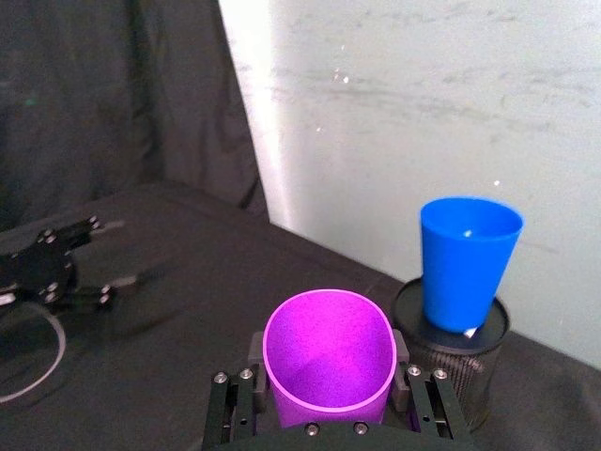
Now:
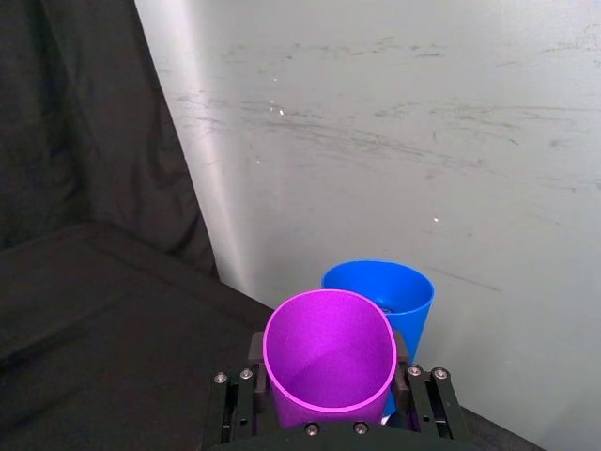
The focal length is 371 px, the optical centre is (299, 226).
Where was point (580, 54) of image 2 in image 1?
out of view
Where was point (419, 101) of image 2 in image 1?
[489, 65]
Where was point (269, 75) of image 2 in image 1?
[337, 43]
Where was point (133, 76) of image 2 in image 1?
[207, 44]
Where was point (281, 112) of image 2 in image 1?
[345, 80]
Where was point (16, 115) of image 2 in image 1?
[107, 78]
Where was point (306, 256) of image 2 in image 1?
[360, 220]
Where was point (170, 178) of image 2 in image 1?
[234, 142]
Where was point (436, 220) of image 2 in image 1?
[496, 183]
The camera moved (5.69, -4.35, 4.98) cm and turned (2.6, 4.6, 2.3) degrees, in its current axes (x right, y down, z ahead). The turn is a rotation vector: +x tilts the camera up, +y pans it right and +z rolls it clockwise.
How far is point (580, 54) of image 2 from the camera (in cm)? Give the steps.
Match in image 1: out of view, so can't triangulate
Depth ≈ 38.3 cm
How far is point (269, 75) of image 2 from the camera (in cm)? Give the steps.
Match in image 1: (337, 43)
Lens distortion: small
Corrected for the turn = (337, 43) rotated by (-2.6, -4.6, -2.3) degrees = (300, 63)
Parallax in x = 300 - 269 = 31 px
Pixels from centre = 300 - 299 = 1 px
Depth = (focal length × move right - pixels from centre × move ahead) / parallax = (371 × 5.69 - 1 × 4.98) / 31 = (2110.99 - 4.98) / 31 = 2106.01 / 31 = 67.9 cm
